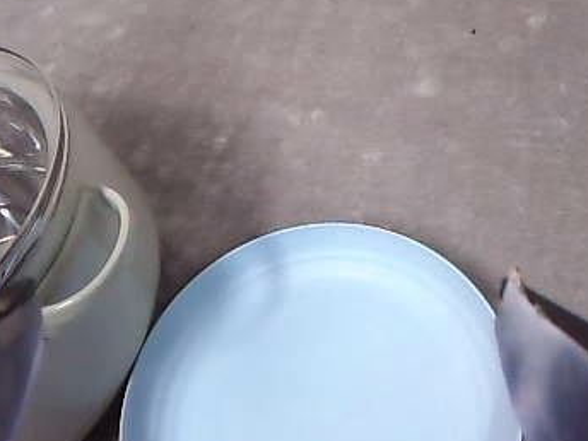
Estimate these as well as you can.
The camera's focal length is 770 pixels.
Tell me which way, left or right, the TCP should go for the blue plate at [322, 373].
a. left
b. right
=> b
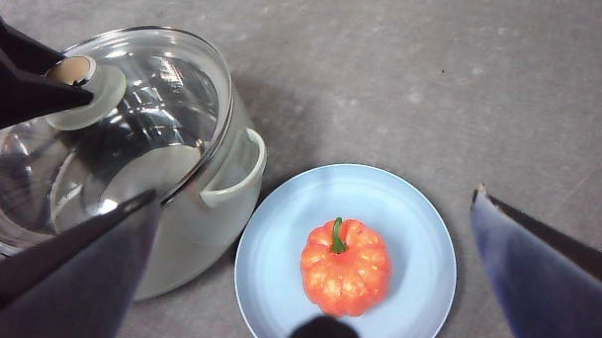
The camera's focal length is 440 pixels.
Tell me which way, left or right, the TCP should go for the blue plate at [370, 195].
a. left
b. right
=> b
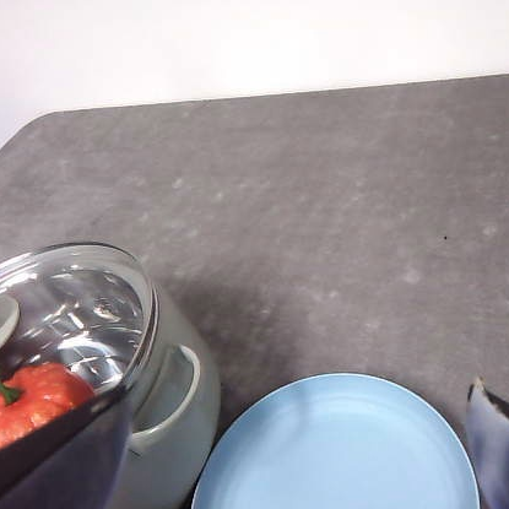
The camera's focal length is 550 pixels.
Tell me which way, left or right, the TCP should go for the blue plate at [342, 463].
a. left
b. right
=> b
